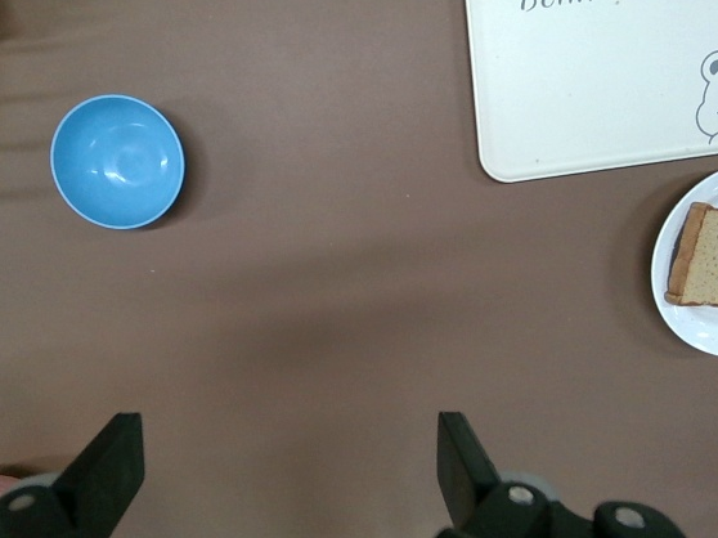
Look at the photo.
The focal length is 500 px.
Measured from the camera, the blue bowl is 0.536 m away.
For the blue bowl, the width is 0.130 m.
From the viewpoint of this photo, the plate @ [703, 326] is 0.568 m away.
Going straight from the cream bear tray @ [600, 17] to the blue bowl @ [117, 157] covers 0.539 m.
